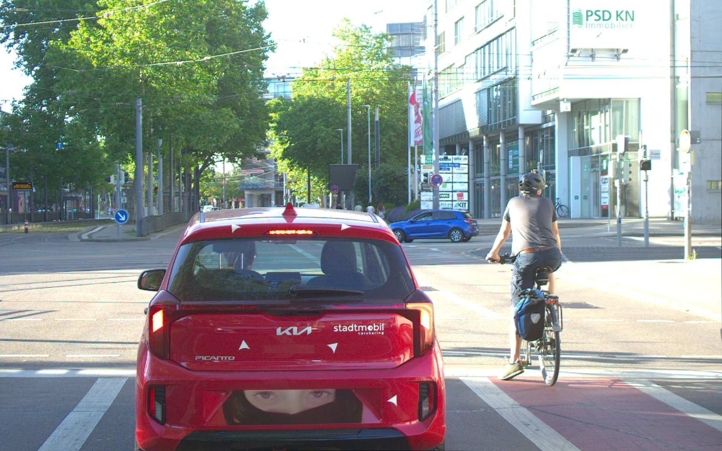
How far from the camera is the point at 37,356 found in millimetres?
12604

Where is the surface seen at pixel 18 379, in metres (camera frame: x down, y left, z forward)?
(1.35, 2.92, 11.07)

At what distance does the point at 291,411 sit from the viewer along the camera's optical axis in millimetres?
6300

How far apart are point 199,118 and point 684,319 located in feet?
164

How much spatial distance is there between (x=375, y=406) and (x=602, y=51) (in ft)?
208

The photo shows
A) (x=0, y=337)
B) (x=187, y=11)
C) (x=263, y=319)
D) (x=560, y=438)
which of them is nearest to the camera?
(x=263, y=319)

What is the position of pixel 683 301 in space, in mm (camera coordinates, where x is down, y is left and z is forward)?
(1239, -5045, 20008)

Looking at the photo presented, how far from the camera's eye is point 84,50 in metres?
64.5

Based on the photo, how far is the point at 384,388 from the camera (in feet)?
20.9

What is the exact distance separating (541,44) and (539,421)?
69.1 m

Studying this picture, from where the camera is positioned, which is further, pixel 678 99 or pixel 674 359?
pixel 678 99

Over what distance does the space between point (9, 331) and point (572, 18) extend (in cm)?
5612

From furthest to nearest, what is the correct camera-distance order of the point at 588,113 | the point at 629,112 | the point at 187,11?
the point at 588,113
the point at 629,112
the point at 187,11

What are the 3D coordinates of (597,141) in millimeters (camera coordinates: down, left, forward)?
(-4465, -13563, 73076)

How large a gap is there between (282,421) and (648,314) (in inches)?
518

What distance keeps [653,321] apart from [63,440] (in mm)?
10731

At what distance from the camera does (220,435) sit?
629 centimetres

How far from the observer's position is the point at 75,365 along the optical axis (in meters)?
12.0

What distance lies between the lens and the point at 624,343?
48.2 feet

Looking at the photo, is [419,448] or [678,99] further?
[678,99]

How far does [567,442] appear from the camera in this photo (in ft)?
27.6

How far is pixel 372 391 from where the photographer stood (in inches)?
251

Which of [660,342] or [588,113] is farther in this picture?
[588,113]
